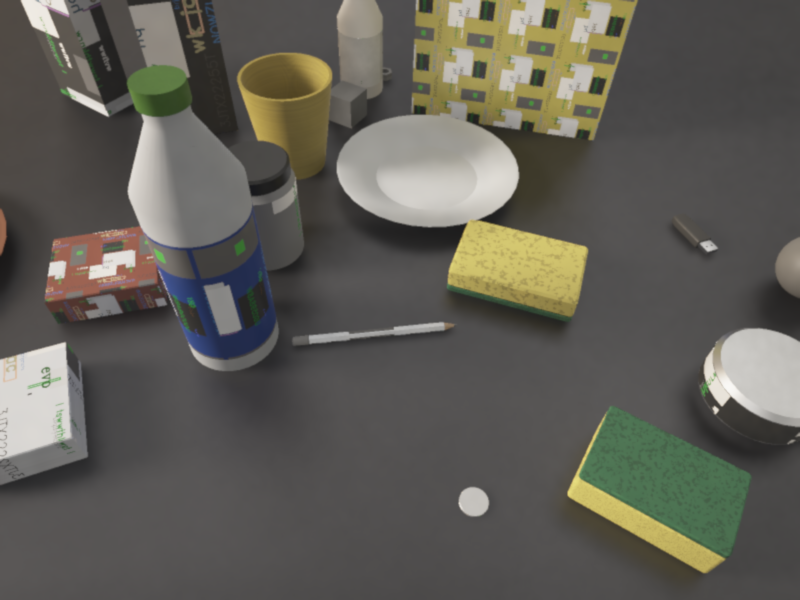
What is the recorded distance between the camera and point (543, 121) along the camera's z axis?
0.669 metres

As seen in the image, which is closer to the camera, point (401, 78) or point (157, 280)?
point (157, 280)

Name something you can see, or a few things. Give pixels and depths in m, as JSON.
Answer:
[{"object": "plate", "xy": [427, 170], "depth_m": 0.624}, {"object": "pencil", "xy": [370, 333], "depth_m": 0.480}]

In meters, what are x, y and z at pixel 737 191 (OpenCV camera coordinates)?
(0.349, -0.112, 0.620)

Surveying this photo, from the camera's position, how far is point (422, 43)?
0.633 m

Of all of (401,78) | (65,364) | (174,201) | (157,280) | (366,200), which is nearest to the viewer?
(174,201)

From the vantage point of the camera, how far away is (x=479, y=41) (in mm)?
618

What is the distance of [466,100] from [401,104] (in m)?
0.084

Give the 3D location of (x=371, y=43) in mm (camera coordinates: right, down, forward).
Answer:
(-32, -286, 669)

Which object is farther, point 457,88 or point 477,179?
point 457,88

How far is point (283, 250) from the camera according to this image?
0.512 meters

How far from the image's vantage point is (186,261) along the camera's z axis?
1.212 ft

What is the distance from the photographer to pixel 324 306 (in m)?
0.506

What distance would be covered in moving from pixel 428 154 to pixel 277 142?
163mm

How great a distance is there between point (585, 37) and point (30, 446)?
0.587 m

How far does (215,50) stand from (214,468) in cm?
41.3

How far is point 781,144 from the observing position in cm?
67.7

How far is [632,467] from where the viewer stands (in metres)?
0.380
